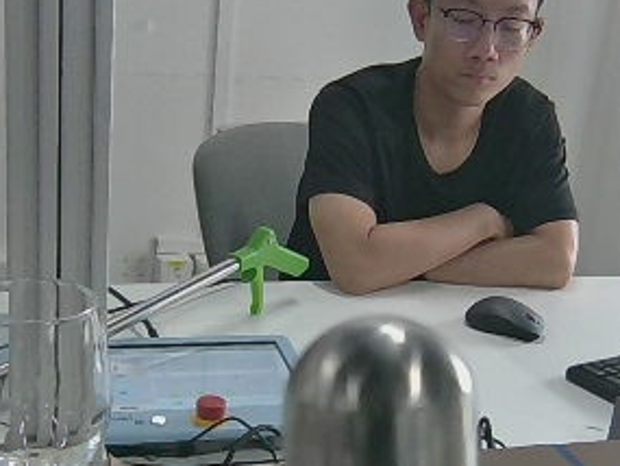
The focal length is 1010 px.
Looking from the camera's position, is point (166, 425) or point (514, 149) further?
point (514, 149)

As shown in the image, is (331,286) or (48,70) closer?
(48,70)

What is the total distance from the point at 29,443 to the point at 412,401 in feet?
1.334

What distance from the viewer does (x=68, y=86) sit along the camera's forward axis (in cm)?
59.7

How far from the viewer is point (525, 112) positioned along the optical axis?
1.622 meters

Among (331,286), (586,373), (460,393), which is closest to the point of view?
(460,393)

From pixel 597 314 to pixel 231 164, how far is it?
28.22 inches

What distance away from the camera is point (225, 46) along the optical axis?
2.633 m

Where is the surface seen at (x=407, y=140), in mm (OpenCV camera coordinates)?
(151, -142, 1577)

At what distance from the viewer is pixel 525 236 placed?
156.4 cm

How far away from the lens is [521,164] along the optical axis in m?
1.602

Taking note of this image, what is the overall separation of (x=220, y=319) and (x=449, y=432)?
119.7cm

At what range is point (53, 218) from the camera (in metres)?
0.617

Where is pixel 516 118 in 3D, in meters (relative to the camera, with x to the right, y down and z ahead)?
(0.326, -0.179, 1.617)

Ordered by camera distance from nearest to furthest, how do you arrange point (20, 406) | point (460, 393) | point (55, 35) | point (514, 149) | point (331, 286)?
point (460, 393) < point (20, 406) < point (55, 35) < point (331, 286) < point (514, 149)

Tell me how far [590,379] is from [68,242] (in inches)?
30.28

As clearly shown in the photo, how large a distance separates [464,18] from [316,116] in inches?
10.82

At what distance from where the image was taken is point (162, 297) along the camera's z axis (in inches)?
45.95

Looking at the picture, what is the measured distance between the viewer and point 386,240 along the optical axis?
4.804ft

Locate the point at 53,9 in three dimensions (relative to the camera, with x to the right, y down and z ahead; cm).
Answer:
(-14.5, -12.6, 58.3)

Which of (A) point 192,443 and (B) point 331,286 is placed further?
(B) point 331,286

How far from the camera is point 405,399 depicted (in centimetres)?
10.5

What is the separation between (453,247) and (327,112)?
0.286m
